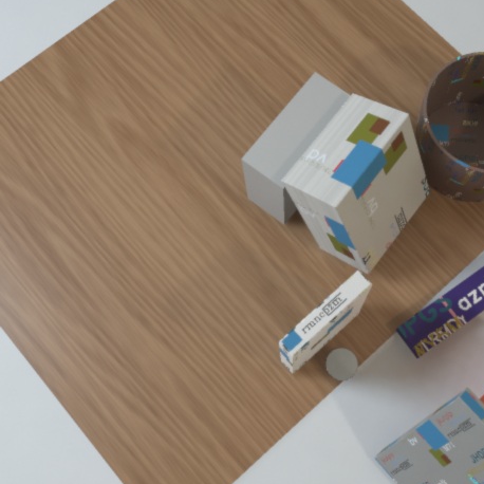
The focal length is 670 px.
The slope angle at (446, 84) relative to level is 87 deg.
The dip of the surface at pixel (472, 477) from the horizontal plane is 61 deg.
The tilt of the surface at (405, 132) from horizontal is 66 deg.
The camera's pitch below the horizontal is 72 deg.
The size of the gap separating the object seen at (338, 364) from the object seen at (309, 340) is 0.006 m.
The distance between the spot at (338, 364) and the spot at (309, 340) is 0.080 m.
